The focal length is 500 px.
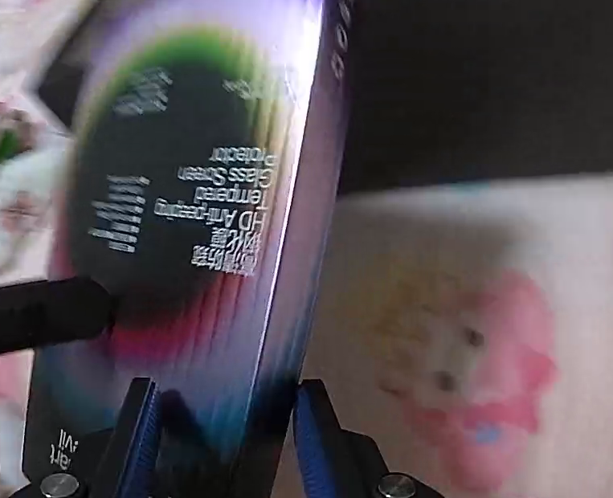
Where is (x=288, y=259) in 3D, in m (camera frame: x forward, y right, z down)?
(0.106, -0.004, 0.002)

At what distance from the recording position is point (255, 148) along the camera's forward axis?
11.0 cm

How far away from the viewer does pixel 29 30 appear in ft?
1.60

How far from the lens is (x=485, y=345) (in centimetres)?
18.8

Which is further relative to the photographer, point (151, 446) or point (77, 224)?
point (77, 224)

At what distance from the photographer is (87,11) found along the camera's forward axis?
235mm

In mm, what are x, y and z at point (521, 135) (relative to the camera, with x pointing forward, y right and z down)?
(186, 89, -46)

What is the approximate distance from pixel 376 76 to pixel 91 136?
0.334ft

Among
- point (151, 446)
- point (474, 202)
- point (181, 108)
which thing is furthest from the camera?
point (474, 202)

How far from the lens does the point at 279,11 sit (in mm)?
112

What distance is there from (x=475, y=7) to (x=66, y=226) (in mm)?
147

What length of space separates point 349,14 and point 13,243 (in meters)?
0.27

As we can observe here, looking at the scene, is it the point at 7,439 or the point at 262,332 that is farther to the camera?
the point at 7,439

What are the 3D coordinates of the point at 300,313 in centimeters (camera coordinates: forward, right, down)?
(11.1, -0.1, 1.4)

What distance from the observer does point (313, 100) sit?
10.8 centimetres

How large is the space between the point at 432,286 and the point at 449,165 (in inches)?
2.06

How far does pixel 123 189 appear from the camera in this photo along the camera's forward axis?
0.13m

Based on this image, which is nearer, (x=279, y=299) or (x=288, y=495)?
(x=279, y=299)

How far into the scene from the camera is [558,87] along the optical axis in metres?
0.16

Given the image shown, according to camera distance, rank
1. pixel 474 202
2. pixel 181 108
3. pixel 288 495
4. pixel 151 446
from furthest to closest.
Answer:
pixel 474 202
pixel 288 495
pixel 181 108
pixel 151 446

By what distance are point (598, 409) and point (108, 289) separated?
7.13 inches

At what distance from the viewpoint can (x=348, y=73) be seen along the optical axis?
4.60 inches

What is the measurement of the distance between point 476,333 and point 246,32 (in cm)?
14.3
